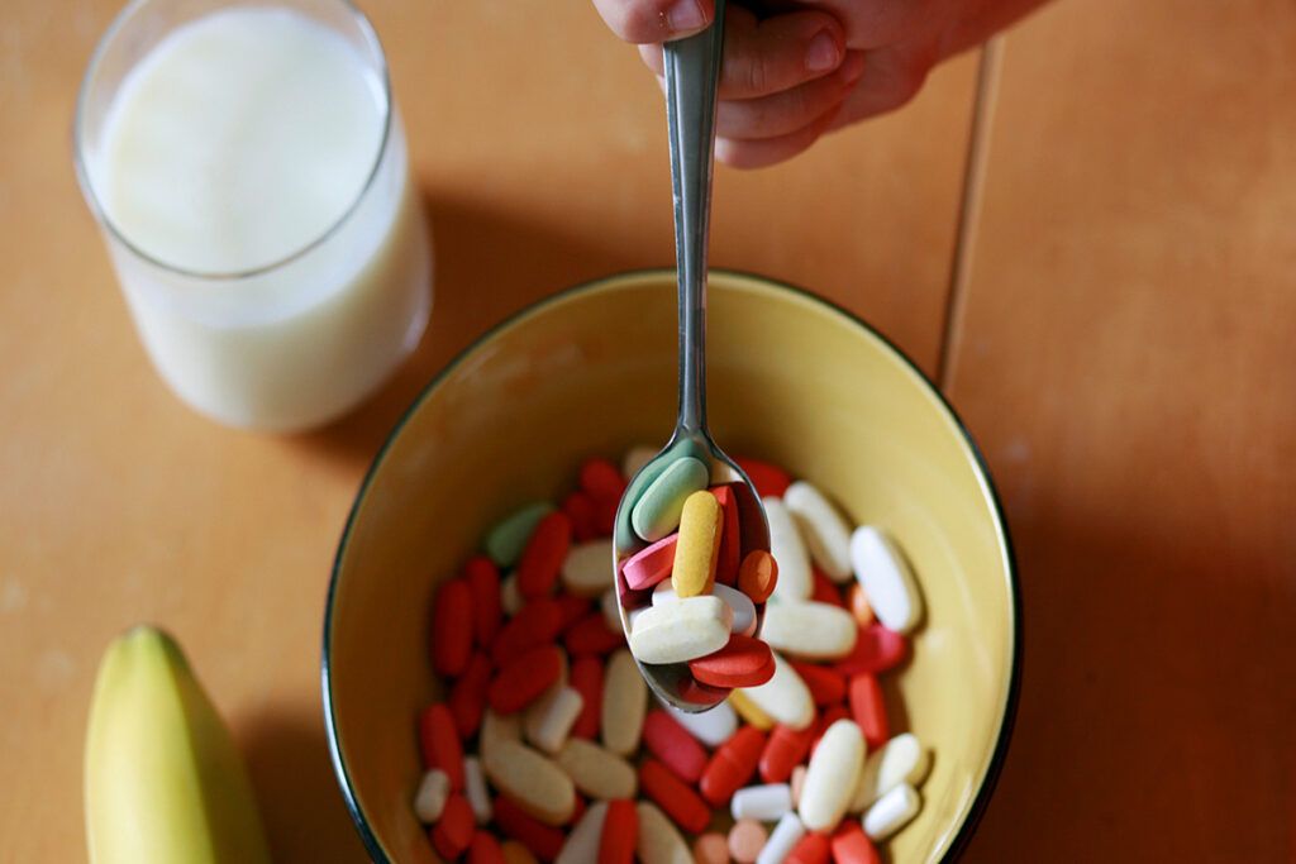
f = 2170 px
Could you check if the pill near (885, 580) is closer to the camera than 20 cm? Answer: No.
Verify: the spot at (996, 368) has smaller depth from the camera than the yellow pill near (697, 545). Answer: No.
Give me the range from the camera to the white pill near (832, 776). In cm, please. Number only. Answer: 36.5
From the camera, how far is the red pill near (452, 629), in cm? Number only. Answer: 37.9
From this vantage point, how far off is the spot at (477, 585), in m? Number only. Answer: 0.386
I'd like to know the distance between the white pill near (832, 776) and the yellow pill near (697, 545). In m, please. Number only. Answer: 0.054
